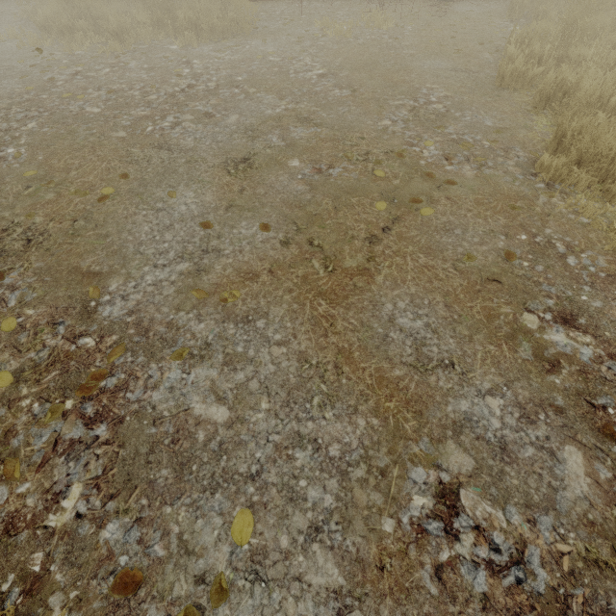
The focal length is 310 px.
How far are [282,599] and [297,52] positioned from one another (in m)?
7.63

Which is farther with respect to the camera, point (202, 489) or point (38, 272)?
point (38, 272)

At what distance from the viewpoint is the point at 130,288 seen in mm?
2484

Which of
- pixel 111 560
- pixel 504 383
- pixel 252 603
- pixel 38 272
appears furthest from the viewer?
pixel 38 272

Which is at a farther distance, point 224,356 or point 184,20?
point 184,20

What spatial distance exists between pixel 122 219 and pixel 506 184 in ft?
13.0

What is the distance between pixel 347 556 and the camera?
1.49 metres

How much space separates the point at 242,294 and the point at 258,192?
1.35m

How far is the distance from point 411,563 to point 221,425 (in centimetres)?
119

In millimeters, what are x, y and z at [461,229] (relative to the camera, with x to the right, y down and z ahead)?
(1426, -729, 2861)

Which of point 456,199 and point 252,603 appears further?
point 456,199

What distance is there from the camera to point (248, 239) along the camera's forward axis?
9.23ft

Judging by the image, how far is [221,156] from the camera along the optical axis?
3664 mm

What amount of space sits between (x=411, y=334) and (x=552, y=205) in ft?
7.37

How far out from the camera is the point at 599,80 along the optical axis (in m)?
4.06

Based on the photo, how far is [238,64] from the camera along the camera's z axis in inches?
217

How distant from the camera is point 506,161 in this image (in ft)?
11.6

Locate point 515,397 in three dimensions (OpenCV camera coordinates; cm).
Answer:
(130, 56, 193)

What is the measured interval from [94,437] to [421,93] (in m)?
5.76

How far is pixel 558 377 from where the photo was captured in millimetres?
2006

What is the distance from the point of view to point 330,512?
1590 mm

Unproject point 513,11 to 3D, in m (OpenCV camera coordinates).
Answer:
(4.69, -6.78, 7.03)

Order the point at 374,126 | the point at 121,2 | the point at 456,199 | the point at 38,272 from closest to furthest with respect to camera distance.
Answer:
the point at 38,272
the point at 456,199
the point at 374,126
the point at 121,2
